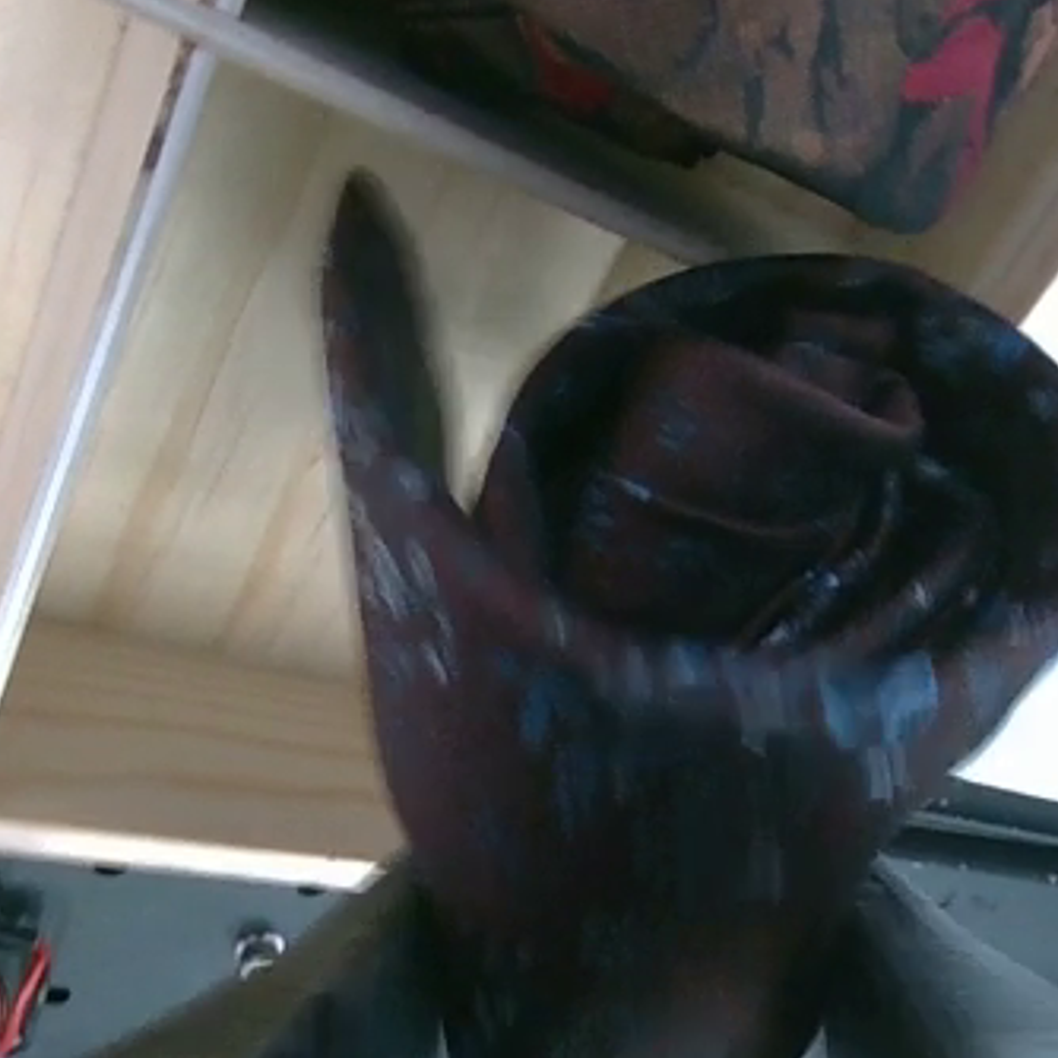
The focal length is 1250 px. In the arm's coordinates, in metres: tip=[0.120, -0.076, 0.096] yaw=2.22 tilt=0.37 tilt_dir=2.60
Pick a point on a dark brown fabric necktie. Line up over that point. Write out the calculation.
Dark brown fabric necktie: pixel (799, 514)
Going straight down, the gripper lands at: (631, 858)
Error right in the image ≈ 0.011 m
Error up in the image ≈ 0.056 m
Image right, in the arm's axes = (cos(yaw), sin(yaw)) = (cos(2.22), sin(2.22)) = (-0.605, 0.797)
Image up, in the arm's axes = (-sin(yaw), cos(yaw)) = (-0.797, -0.605)
Move = error right × image right + error up × image up = 0.011 × (-0.605, 0.797) + 0.056 × (-0.797, -0.605) = (-0.051, -0.025) m
Goal = tip + move = (0.120, -0.076) + (-0.051, -0.025) = (0.069, -0.101) m
Length of the move = √((-0.051)² + (-0.025)²) = 0.057 m
Already lined up (within 0.02 m)? 0.057 ≥ 0.02, so no
